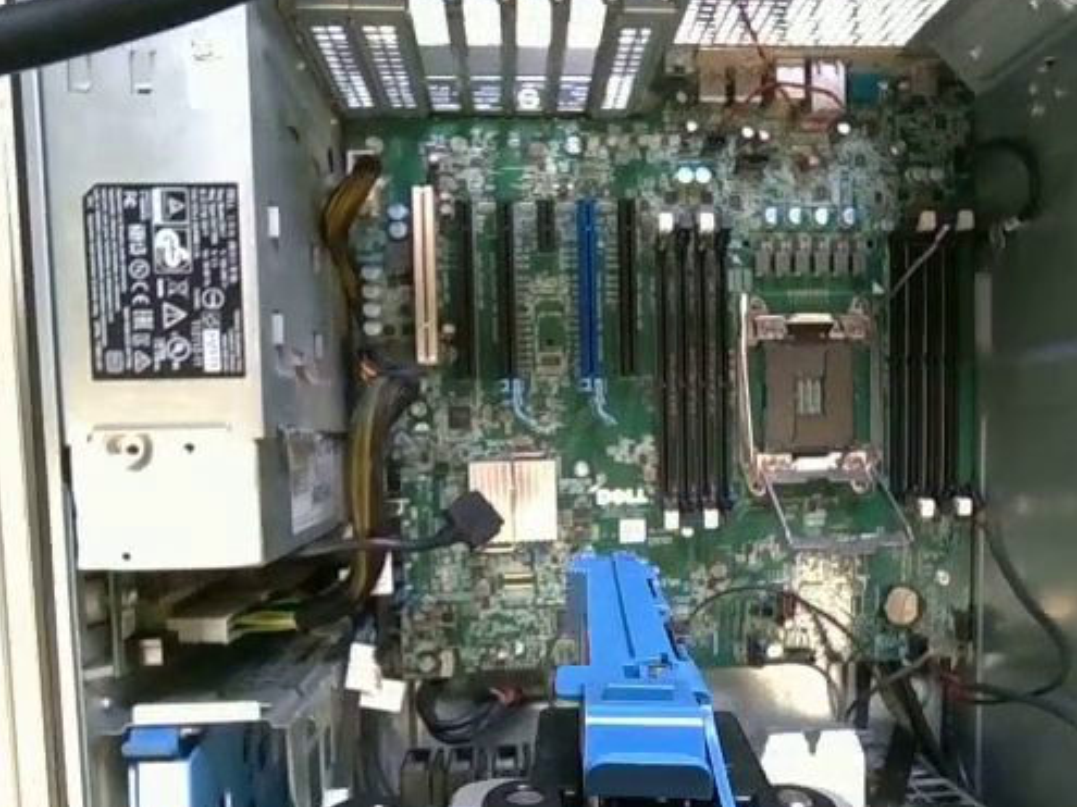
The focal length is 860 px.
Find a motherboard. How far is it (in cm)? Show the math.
Location: (684, 323)
Endpoints: (659, 106), (680, 613)
Size in the image = sqrt((680 - 659)^2 + (613 - 106)^2) = 507 px
Physical size ≈ 26.5 cm
Depth = focal length * physical size / size in the image = 860 * 26.5 / 507 = 45.0 cm
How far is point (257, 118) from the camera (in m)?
0.29
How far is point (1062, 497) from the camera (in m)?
0.39
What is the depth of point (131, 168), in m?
0.28
